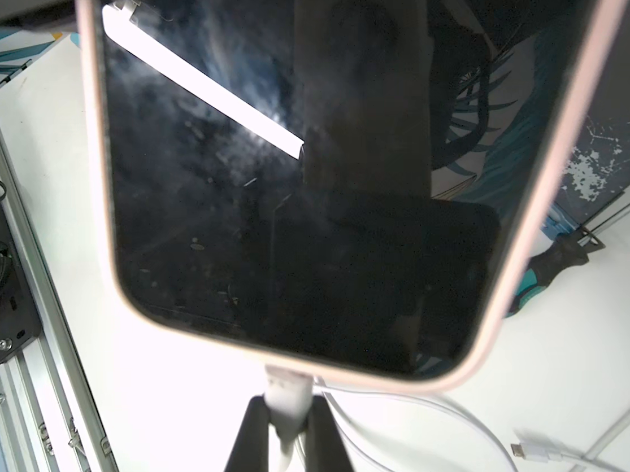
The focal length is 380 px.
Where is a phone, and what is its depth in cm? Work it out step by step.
Pixel: (342, 86)
Opposite edges: (88, 127), (579, 127)
Span in pixels = 579 - 88 = 491 px
Physical span ≈ 7.9 cm
Distance = focal length * physical span / span in pixels = 380 * 7.9 / 491 = 6.1 cm
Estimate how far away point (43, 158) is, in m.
0.487
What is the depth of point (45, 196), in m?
0.470
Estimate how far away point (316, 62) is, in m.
0.060
